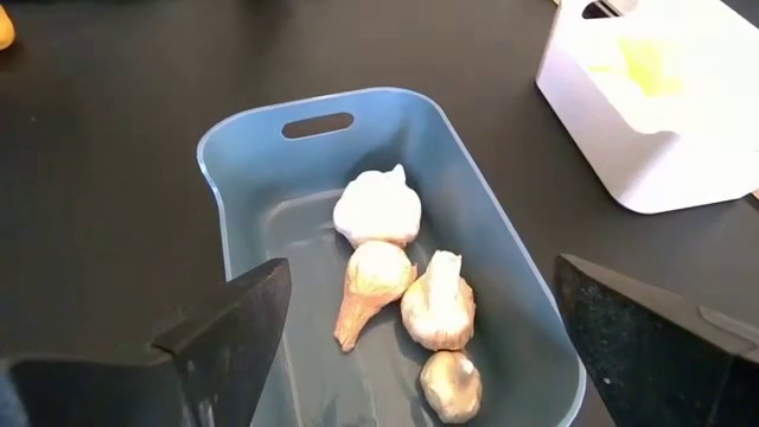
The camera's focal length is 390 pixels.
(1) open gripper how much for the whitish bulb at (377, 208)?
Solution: 0.056 metres
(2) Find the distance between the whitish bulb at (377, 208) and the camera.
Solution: 0.242 metres
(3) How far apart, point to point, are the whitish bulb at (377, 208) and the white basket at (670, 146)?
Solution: 0.192 metres
